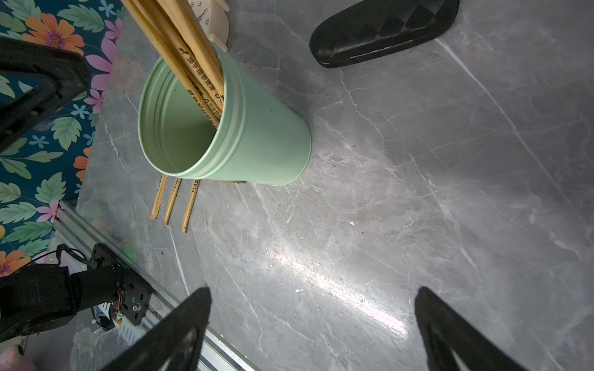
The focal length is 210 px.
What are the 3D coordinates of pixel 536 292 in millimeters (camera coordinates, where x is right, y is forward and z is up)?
(213, 192, -97)

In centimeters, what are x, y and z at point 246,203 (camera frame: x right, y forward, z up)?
(-9.2, 32.3, -3.2)

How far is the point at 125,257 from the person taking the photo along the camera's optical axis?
0.43 metres

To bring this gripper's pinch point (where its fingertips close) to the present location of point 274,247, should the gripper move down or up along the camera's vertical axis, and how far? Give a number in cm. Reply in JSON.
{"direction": "down", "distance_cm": 3.8}

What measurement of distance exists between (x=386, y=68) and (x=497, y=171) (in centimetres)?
16.1

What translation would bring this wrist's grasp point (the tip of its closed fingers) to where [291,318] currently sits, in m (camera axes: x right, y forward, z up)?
(-0.020, 0.186, -0.123)

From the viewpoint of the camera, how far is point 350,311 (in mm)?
253

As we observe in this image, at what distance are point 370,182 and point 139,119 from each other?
9.52 inches

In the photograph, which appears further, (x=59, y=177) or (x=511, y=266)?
(x=59, y=177)

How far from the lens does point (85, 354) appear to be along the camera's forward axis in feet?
1.48

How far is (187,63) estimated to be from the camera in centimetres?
14.1

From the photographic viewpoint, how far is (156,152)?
18.7cm

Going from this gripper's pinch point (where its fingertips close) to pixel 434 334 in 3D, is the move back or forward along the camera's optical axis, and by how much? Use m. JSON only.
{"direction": "back", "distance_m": 0.019}

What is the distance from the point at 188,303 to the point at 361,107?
0.26 metres

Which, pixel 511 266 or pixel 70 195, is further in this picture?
pixel 70 195

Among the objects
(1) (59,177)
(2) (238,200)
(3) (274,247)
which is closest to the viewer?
(3) (274,247)

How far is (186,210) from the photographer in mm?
366

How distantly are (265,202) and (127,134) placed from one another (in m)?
0.39

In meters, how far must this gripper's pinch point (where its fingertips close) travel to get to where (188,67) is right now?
0.16

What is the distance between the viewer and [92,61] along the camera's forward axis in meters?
0.52

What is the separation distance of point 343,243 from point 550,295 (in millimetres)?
191

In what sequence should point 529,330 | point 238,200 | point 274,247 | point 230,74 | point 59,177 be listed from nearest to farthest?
point 230,74
point 529,330
point 274,247
point 238,200
point 59,177

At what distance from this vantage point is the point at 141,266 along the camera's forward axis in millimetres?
408

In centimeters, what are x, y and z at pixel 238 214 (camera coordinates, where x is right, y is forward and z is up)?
(-10.5, 32.8, -5.0)

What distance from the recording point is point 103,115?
504 millimetres

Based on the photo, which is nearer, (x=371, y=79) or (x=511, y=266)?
(x=511, y=266)

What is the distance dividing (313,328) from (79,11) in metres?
0.79
